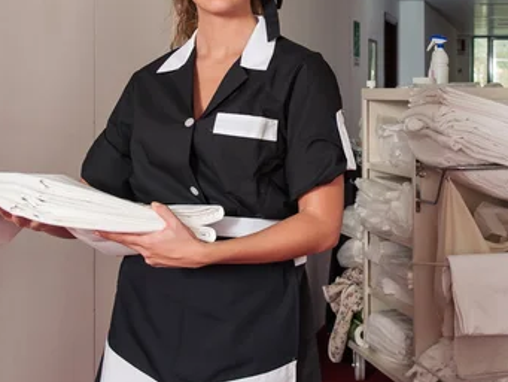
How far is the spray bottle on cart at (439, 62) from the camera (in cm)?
369.9
